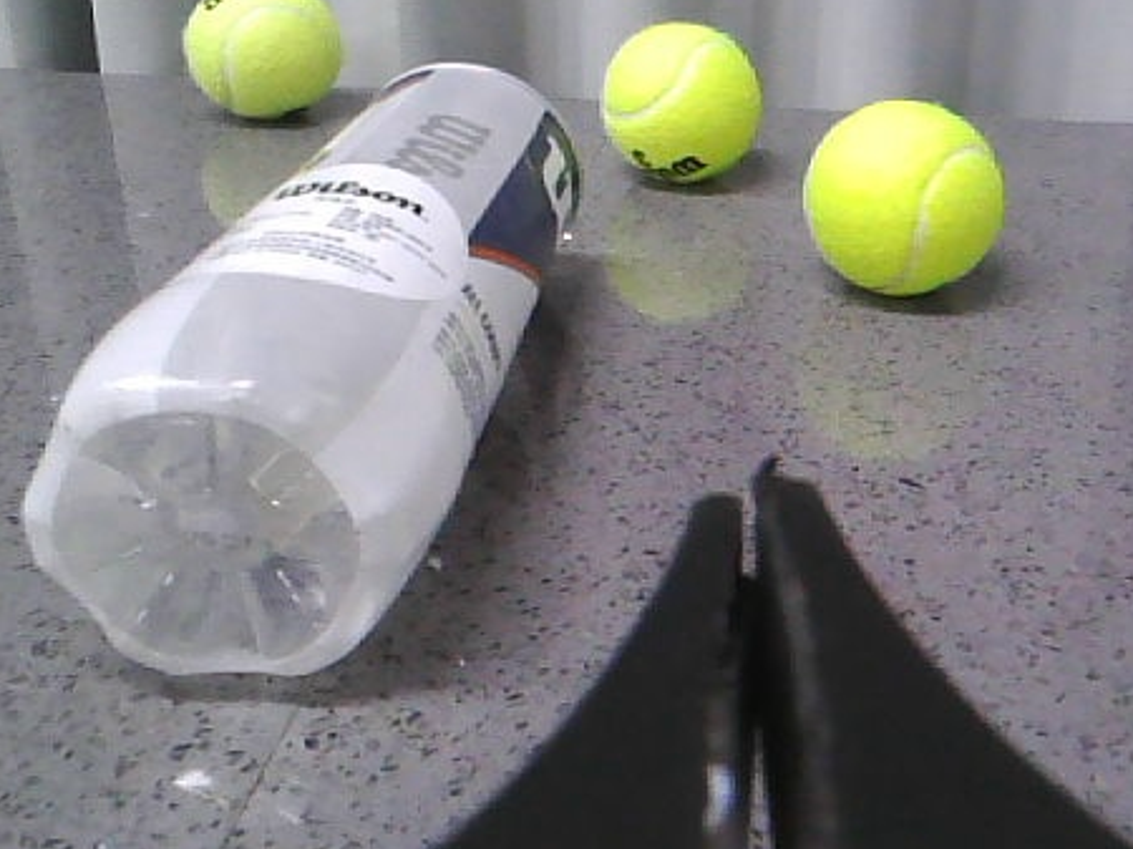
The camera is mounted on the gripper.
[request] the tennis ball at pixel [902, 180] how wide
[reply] 6.4 cm
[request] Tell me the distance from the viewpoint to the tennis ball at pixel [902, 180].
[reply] 39.6 cm
